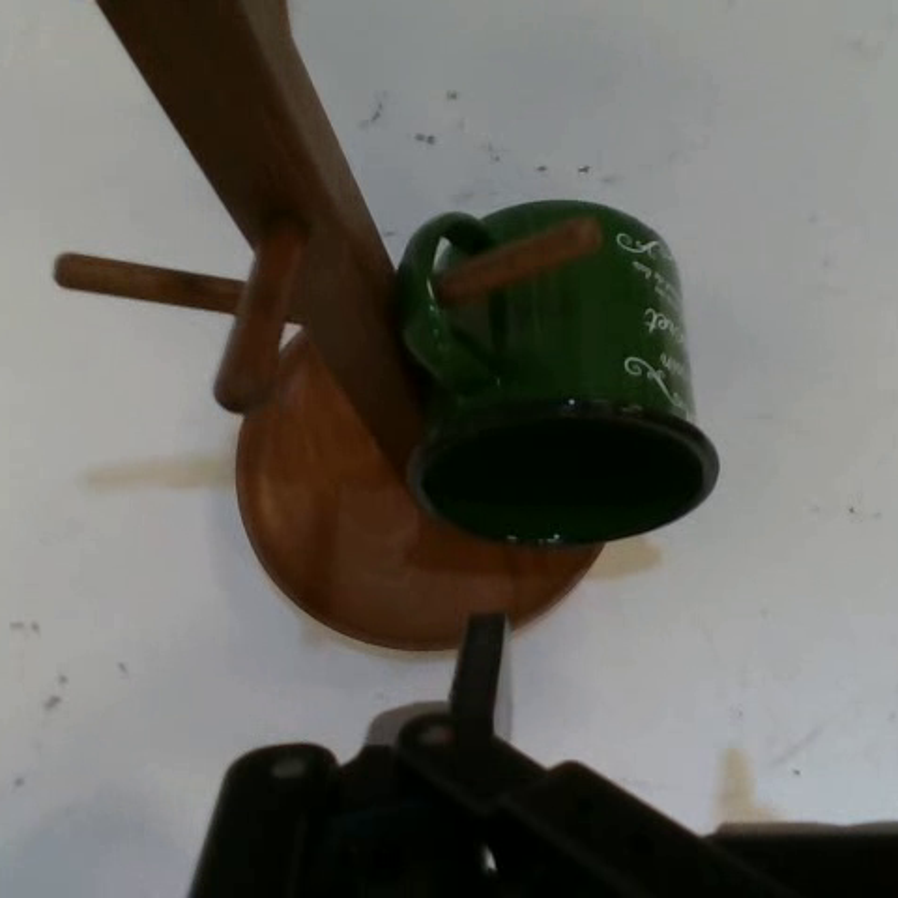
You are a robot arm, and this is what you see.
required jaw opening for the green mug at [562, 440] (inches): 3.0
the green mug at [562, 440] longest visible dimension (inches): 4.3
